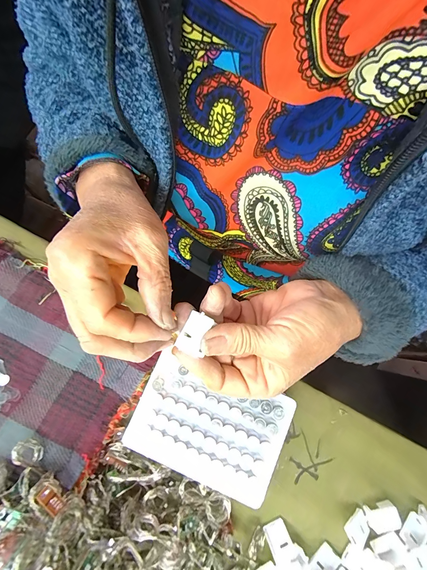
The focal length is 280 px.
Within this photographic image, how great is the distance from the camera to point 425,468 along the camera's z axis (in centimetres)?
26.1

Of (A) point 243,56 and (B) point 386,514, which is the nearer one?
(A) point 243,56

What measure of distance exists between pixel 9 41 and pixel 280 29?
693mm

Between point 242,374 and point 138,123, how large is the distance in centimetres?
20.1

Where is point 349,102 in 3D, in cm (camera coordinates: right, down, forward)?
(8.1, -10.8, 16.4)

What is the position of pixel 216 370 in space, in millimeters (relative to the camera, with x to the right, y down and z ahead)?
(2, 60, 192)

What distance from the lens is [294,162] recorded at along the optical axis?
8.07 inches

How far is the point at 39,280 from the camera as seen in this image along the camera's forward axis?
28.3 centimetres

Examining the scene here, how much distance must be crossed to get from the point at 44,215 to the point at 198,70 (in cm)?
97.4

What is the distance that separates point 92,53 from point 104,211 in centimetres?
10.8

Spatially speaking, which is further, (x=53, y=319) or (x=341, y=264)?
(x=53, y=319)

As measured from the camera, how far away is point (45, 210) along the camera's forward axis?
37.70 inches

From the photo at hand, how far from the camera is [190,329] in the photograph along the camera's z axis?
0.180m

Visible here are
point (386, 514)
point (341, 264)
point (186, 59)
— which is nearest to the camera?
point (186, 59)

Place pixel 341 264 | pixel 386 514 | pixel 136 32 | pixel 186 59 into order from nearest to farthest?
1. pixel 136 32
2. pixel 186 59
3. pixel 341 264
4. pixel 386 514

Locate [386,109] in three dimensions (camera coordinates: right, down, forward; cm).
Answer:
(9.8, -9.9, 15.6)

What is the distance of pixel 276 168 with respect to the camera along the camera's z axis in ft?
0.705

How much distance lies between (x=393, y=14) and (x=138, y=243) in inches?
6.44

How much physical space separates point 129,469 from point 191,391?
9.9 cm

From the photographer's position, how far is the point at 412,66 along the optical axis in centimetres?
13.9

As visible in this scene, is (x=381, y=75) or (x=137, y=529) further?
(x=137, y=529)

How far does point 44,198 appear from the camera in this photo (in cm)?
105.1

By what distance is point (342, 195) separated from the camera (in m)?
0.206
